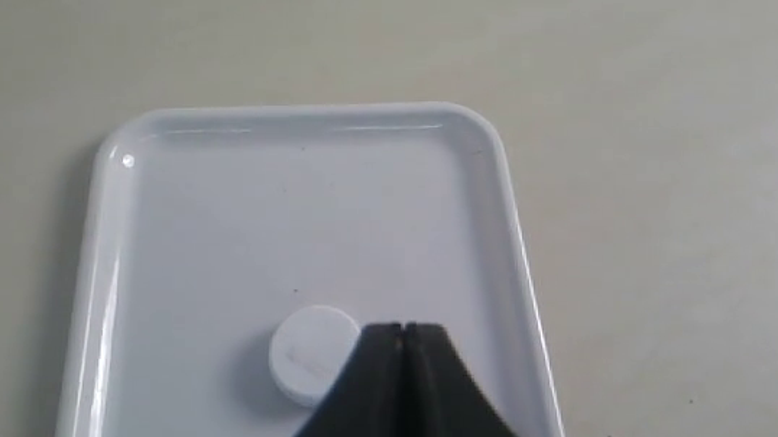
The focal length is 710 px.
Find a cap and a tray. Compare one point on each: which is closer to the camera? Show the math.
Cap: pixel (302, 353), depth ≈ 30.8 cm
Tray: pixel (232, 204), depth ≈ 35.7 cm
Compare the depths: 30.8 < 35.7
Closer: cap
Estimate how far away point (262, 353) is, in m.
0.320
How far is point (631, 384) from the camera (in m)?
0.300
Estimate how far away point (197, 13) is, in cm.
42.6
